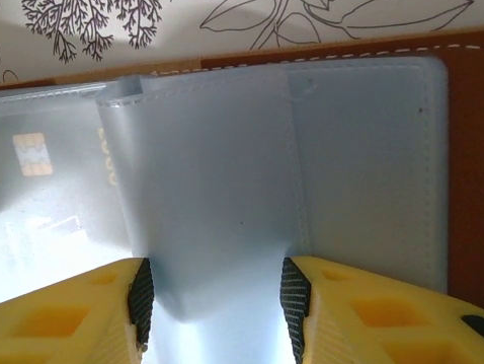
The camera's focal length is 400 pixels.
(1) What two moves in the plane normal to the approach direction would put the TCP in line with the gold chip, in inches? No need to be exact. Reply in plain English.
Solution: To center the gold chip on the tool axis, the gripper moves 2 in left and 1 in up.
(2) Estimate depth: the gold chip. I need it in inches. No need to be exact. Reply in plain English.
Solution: From the viewpoint of this photo, the gold chip is 4 in away.
